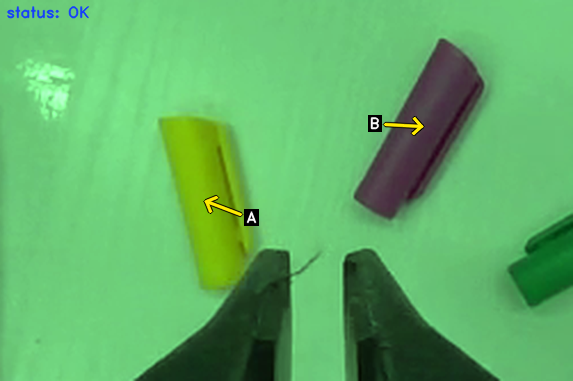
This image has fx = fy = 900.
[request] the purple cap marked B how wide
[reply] It measures about 14 mm.
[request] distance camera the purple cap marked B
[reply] It's roughly 203 mm from the lens.
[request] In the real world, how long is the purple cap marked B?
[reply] Looks like 42 mm.
